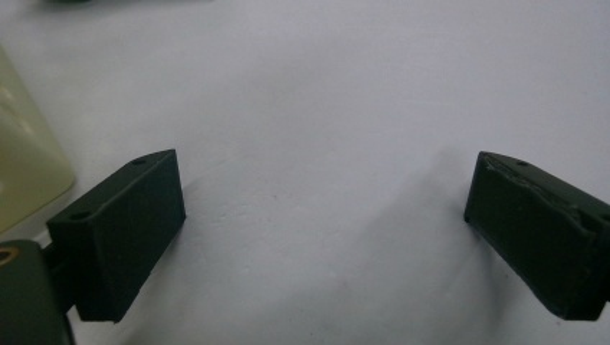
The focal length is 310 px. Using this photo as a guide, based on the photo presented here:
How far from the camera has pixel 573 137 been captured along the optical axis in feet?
0.365

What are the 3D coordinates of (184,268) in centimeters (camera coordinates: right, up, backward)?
(-3.4, -2.7, -8.9)

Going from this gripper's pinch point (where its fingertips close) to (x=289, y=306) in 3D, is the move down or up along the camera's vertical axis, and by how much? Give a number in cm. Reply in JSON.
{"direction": "down", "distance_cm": 3.0}

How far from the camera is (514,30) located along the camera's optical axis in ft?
0.440

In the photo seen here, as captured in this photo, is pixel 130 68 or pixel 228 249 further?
pixel 130 68

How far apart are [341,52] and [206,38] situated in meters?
0.055

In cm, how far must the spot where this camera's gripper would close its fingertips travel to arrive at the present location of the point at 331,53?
5.5

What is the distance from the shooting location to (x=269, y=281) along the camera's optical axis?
87 millimetres

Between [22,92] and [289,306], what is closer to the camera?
[289,306]

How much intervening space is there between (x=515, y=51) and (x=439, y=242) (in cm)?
9.3

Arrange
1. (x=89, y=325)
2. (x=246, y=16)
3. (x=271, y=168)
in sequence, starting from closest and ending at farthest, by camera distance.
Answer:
(x=89, y=325) → (x=271, y=168) → (x=246, y=16)

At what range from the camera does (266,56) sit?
0.123 metres

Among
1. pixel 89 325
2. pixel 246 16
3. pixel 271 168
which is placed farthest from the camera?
pixel 246 16

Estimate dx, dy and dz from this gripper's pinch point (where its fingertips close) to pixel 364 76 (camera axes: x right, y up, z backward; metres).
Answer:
(0.013, 0.043, -0.007)

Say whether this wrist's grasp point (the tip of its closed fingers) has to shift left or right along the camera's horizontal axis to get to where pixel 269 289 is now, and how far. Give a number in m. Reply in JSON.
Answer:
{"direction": "left", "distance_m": 0.020}

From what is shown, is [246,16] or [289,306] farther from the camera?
[246,16]

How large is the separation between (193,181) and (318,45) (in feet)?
0.241

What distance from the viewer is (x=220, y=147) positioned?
10.5 cm

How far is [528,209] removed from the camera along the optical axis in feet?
0.217

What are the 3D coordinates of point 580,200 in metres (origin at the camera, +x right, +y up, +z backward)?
(0.054, -0.006, -0.060)

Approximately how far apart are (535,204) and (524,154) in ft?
0.175

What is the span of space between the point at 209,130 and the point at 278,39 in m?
0.049

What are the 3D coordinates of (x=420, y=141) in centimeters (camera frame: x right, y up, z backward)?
(4.1, 1.1, -10.8)

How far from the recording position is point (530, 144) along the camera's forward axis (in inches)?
4.30

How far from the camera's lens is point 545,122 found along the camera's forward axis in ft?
0.373

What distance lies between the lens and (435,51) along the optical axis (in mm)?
127
